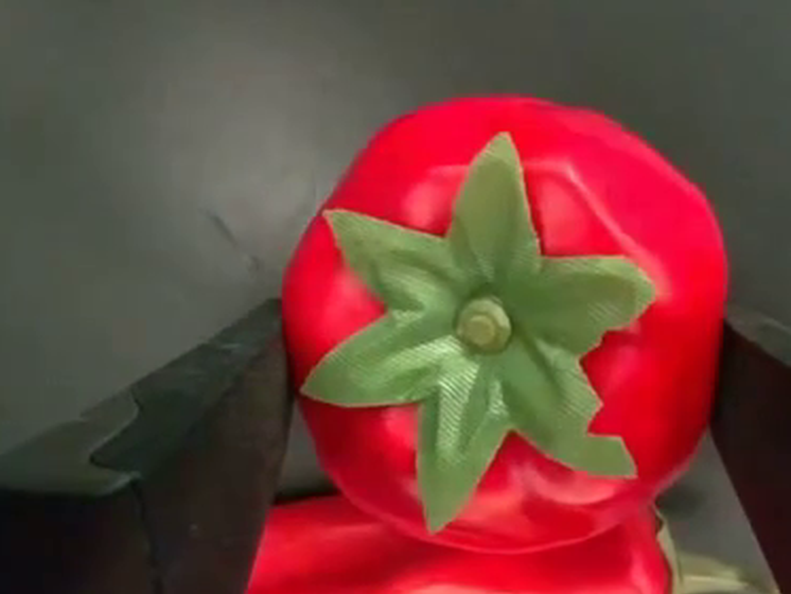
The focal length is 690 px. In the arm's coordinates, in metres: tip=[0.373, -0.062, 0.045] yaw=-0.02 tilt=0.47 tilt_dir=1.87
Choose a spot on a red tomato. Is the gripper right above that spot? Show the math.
Red tomato: pixel (482, 344)
Spot straight below the gripper: (516, 338)
Error right in the picture ≈ -0.002 m
Error up in the picture ≈ 0.001 m
Picture right, in the arm's axes = (cos(yaw), sin(yaw)) = (cos(-0.02), sin(-0.02)) = (1.000, -0.020)
Picture up, in the arm's axes = (-sin(yaw), cos(yaw)) = (0.020, 1.000)
Move = error right · picture right + error up · picture up = -0.002 · (1.000, -0.020) + 0.001 · (0.020, 1.000) = (-0.002, 0.001) m
New position = tip + move = (0.373, -0.062) + (-0.002, 0.001) = (0.371, -0.061) m
Length of the move = √((-0.002)² + 0.001²) = 0.002 m
Lined up (within 0.02 m)? 0.002 < 0.02, so yes
